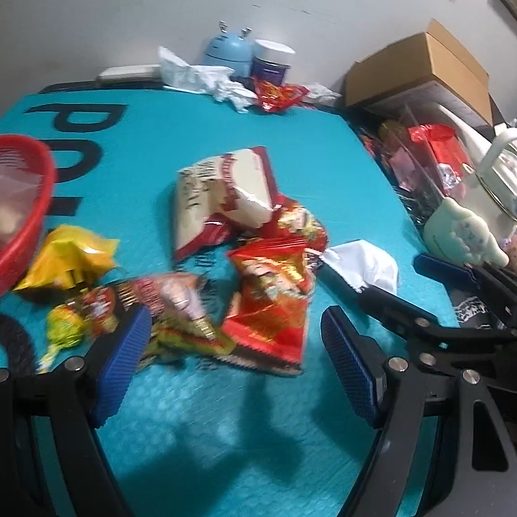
Q1. I'm curious how wide the red-orange snack packet at 266,319 is.
(A) 8 cm
(B) 5 cm
A1. B

Q2. Report the depth value at the cardboard box at 425,67.
(A) 29 cm
(B) 47 cm
A2. A

Q3. Depth reading at the red-orange snack packet at 266,319?
(A) 10 cm
(B) 15 cm
A3. B

Q4. Need depth of the white-lidded jar at 271,56 from the camera.
(A) 78 cm
(B) 40 cm
A4. B

